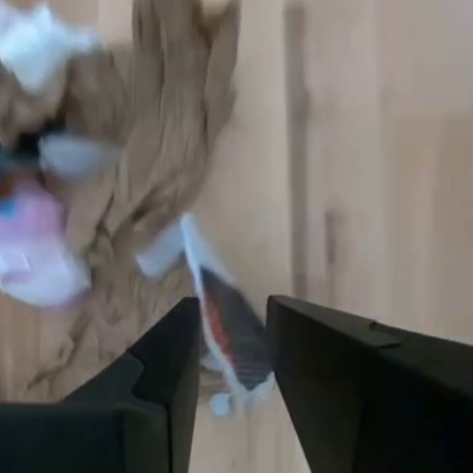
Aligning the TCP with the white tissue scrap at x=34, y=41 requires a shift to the left.
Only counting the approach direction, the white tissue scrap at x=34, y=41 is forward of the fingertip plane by 107 mm.
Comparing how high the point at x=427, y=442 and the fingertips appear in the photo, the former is lower.
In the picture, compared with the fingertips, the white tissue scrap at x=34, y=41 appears higher.
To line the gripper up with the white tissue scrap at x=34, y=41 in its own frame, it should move 79 mm left and 72 mm up.
